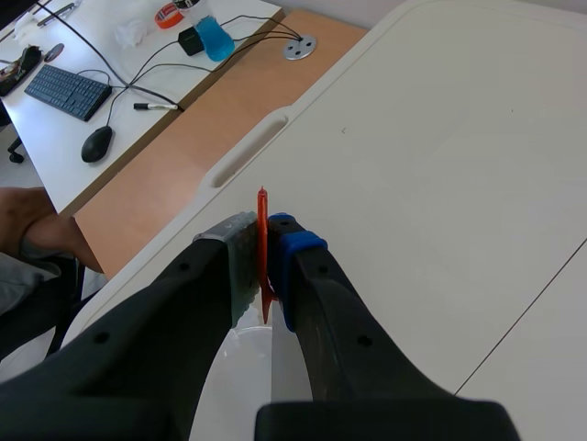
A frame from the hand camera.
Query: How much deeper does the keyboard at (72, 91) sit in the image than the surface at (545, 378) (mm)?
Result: The keyboard at (72, 91) is 782 millimetres farther back.
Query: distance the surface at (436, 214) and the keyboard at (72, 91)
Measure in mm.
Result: My estimate is 1079 millimetres.
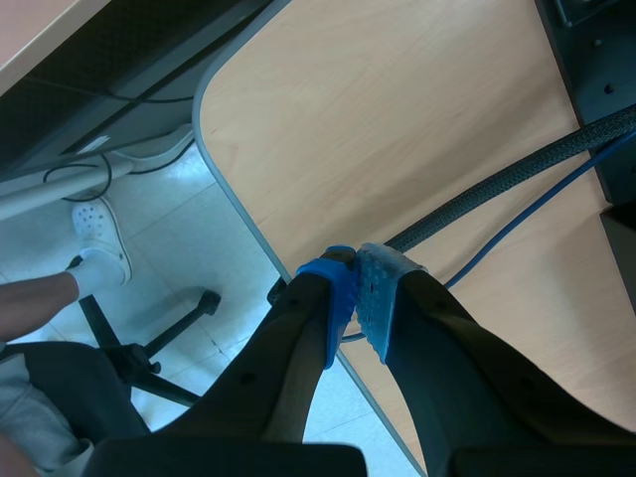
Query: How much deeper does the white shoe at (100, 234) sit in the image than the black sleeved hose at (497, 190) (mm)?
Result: The white shoe at (100, 234) is 876 millimetres farther back.
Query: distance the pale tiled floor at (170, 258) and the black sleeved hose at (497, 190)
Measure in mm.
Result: My estimate is 1111 millimetres.
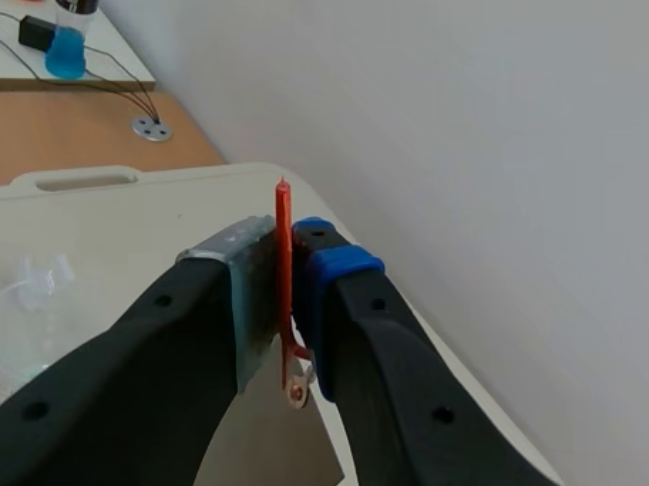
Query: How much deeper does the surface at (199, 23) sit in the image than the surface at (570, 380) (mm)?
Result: The surface at (199, 23) is 377 millimetres farther back.
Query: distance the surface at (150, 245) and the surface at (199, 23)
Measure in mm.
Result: My estimate is 655 millimetres.
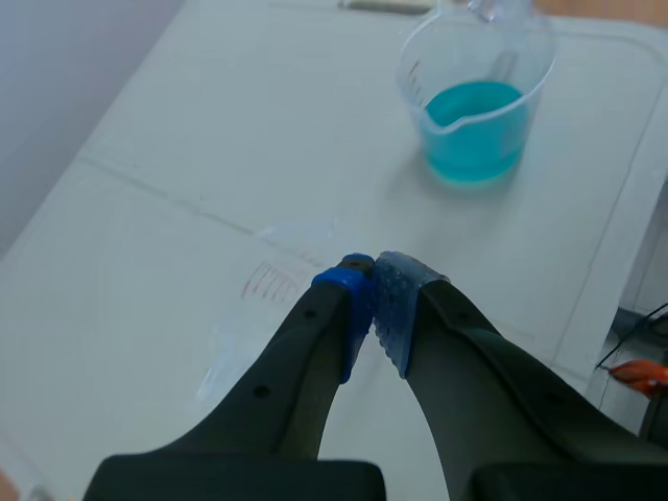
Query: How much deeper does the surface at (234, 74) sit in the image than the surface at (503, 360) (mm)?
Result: The surface at (234, 74) is 361 millimetres farther back.
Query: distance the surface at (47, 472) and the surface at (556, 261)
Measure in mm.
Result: My estimate is 416 millimetres.
